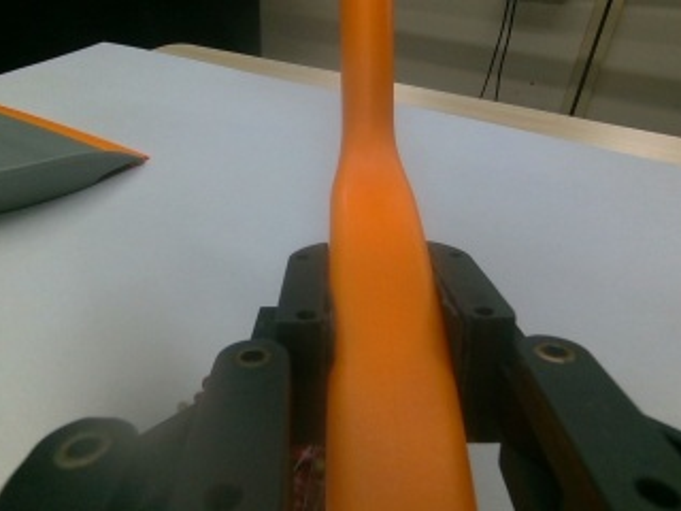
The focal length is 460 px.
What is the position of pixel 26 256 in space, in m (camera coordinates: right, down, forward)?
(-0.152, 0.001, 0.220)

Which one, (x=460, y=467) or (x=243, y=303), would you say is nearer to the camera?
(x=460, y=467)

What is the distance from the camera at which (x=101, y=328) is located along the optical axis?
0.607 ft

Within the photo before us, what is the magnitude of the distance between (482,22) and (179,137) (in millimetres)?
1193

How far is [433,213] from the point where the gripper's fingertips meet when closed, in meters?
0.149

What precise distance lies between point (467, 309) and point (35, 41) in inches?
38.89

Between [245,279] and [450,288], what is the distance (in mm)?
139

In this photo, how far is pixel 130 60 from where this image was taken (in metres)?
0.456

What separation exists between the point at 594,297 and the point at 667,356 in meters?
0.035

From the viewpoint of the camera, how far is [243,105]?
36.8 cm

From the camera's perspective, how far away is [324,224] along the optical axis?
24.3 cm

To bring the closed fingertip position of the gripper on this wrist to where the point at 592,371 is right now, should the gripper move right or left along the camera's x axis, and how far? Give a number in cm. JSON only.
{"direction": "right", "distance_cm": 2.8}

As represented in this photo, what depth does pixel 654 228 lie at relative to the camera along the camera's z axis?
24.2cm

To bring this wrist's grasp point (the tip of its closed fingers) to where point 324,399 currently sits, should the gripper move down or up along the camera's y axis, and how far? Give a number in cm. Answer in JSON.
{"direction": "down", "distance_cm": 1.8}

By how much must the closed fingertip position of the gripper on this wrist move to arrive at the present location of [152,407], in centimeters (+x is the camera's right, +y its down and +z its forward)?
(-7.2, 4.6, 4.5)

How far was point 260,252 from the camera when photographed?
225mm

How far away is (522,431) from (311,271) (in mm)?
49

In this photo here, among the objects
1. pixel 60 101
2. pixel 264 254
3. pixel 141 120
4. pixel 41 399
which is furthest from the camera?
pixel 60 101

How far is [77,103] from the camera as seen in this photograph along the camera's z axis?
0.372 metres

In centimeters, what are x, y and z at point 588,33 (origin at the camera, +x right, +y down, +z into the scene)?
(63.2, -56.8, 117.9)

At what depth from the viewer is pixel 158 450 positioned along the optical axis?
61 mm

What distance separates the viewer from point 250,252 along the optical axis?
0.225 metres

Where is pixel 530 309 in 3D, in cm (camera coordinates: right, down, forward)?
(8.0, 2.3, 19.6)

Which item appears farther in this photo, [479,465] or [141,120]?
[141,120]

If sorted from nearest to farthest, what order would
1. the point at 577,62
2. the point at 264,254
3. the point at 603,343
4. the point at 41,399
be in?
1. the point at 41,399
2. the point at 603,343
3. the point at 264,254
4. the point at 577,62

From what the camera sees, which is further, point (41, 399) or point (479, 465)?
point (41, 399)

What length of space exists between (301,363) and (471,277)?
0.120 feet
